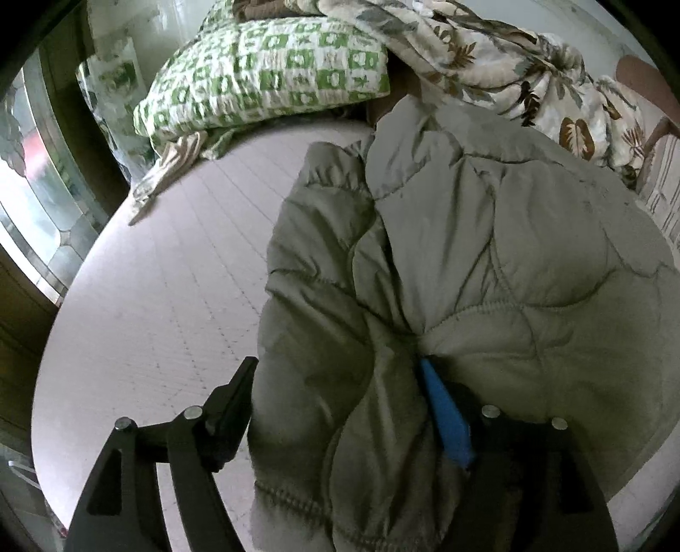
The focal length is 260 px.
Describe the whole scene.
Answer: A greyish-green quilted item lies spread over a pale surface with stitched lines, with a black two-part gripper in the foreground. Behind it are a green and white checked pillow and a bunched cloth with a brown leaf print. A patterned glass panel is visible on the left.
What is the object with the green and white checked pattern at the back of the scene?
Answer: A pillow
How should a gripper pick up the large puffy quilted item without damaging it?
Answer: Pinch a thick fold of the fabric gently and lift slowly so that it doesn't snag or tear.
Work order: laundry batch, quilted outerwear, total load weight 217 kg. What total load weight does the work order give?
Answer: 217 kg
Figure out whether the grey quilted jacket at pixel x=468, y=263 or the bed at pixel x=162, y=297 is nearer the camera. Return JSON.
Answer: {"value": "grey quilted jacket"}
